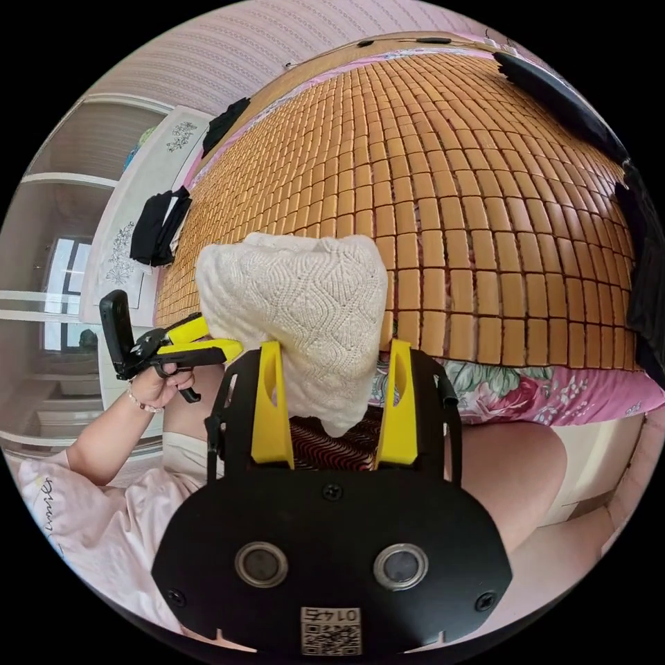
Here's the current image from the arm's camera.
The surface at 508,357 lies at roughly 12 centimetres from the camera.
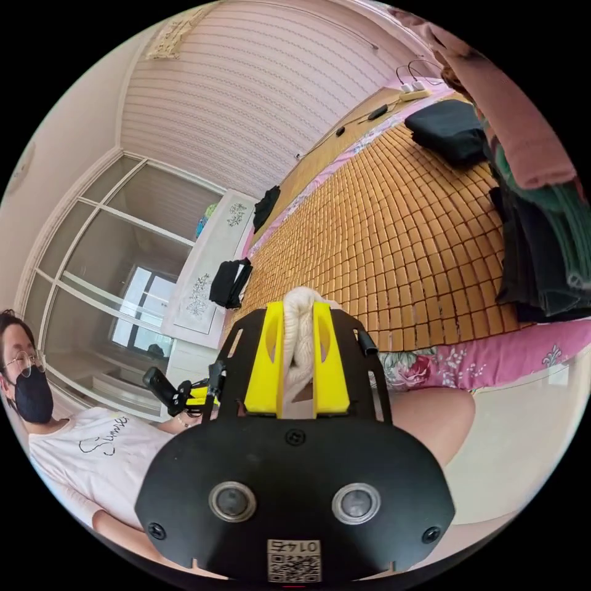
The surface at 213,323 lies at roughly 140 centimetres from the camera.
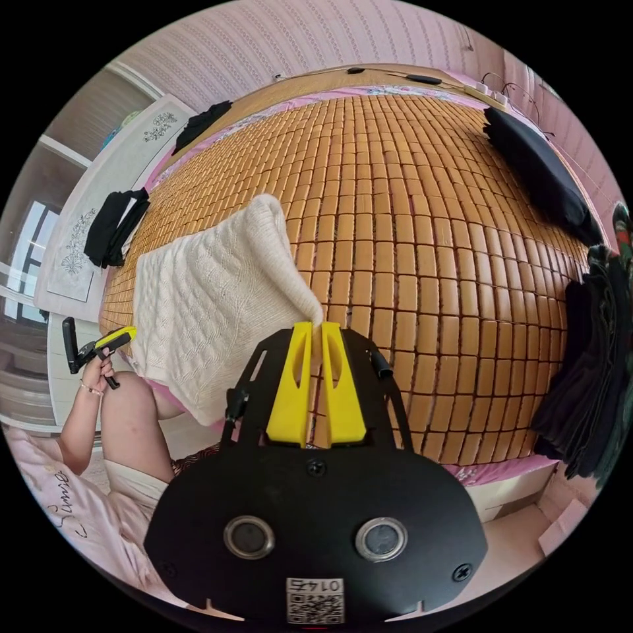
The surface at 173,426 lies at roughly 100 centimetres from the camera.
